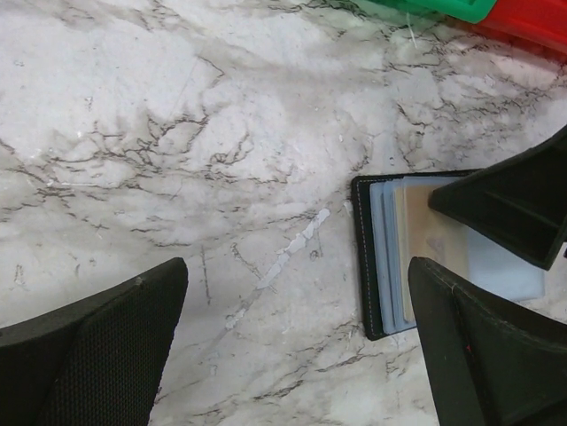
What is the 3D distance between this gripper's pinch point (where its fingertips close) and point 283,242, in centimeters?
7.8

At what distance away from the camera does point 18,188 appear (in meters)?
0.185

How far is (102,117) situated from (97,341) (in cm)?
13.9

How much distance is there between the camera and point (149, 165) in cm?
20.4

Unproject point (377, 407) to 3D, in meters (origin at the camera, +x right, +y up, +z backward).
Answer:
(0.062, -0.128, -0.246)

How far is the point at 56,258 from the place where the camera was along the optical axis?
0.189 metres

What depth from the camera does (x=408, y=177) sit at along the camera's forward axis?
0.244 m

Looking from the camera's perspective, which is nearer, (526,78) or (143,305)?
(143,305)

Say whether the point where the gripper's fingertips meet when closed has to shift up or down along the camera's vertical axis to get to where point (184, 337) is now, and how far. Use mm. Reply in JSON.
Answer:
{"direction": "down", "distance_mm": 46}

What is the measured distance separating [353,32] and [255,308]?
183mm

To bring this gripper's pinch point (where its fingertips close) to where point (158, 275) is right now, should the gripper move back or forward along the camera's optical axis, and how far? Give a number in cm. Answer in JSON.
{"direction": "back", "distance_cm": 2.5}

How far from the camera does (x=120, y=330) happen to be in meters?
0.100

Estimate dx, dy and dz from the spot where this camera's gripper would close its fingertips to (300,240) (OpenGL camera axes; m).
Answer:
(0.005, 0.004, -0.081)

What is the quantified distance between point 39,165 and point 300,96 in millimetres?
140

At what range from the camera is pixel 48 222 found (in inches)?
7.43

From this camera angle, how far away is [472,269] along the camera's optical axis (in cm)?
26.2

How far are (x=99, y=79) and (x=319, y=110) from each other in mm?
119

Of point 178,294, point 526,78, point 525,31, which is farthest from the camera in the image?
point 526,78

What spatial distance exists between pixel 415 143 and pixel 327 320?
0.134m

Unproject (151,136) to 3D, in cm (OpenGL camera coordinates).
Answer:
(-6.8, 3.9, -20.4)

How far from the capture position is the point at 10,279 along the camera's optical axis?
183 millimetres

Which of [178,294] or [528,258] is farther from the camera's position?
[528,258]

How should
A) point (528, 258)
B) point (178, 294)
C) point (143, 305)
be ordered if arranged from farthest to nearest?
point (528, 258) > point (178, 294) > point (143, 305)

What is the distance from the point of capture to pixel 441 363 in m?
0.110

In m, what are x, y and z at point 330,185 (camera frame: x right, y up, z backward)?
(0.029, 0.017, -0.238)

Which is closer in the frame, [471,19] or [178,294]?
[178,294]

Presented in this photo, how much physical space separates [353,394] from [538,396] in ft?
0.644
